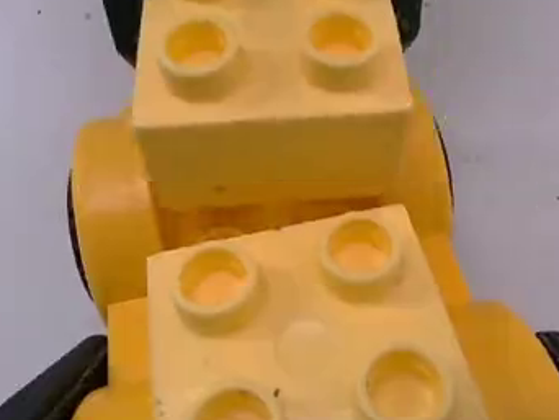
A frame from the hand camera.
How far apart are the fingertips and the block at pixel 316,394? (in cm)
3.1 centimeters in a straight line.

